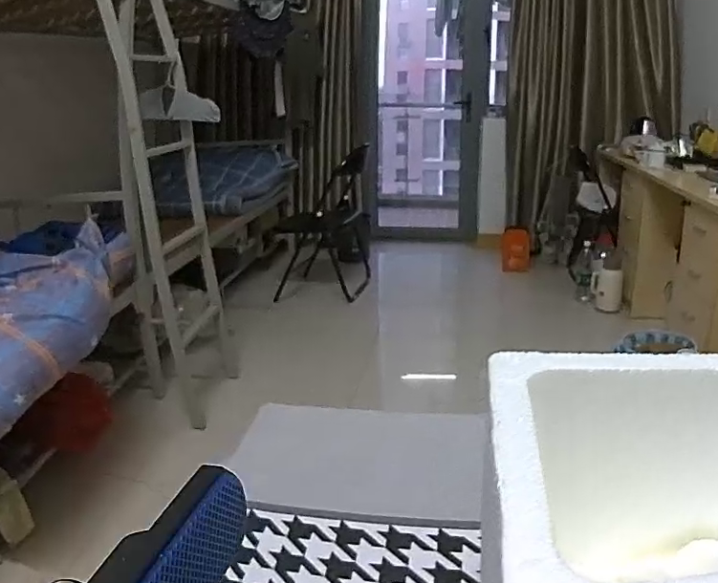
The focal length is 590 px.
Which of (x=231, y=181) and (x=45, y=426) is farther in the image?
(x=231, y=181)

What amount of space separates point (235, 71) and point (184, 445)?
8.468 ft

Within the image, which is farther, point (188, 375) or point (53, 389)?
point (188, 375)

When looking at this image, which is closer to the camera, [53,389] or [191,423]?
[53,389]

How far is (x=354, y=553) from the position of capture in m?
0.352

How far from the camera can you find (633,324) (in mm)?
2391

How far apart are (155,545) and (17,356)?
1.170 meters

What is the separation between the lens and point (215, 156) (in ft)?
10.740

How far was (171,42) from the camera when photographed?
69.05 inches

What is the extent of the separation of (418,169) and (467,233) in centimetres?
52.0

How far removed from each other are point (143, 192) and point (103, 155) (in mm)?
1658

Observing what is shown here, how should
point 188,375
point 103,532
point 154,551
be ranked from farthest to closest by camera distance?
point 188,375, point 103,532, point 154,551

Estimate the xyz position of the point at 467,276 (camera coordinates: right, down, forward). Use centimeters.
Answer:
(57.8, -7.9, 312.4)

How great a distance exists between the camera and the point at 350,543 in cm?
36.2

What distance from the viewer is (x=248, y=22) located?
2.495 m

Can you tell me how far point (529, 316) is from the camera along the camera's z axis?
8.368ft

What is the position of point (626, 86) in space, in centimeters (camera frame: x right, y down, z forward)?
(156.8, -126.2, 313.7)

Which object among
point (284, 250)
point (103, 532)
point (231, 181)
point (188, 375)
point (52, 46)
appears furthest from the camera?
point (284, 250)

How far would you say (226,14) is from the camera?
2492mm

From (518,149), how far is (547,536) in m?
3.444

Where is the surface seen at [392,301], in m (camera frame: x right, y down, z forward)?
(0.159, 0.048, 2.806)

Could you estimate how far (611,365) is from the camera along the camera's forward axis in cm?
25.7

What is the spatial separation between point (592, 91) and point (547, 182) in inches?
24.73
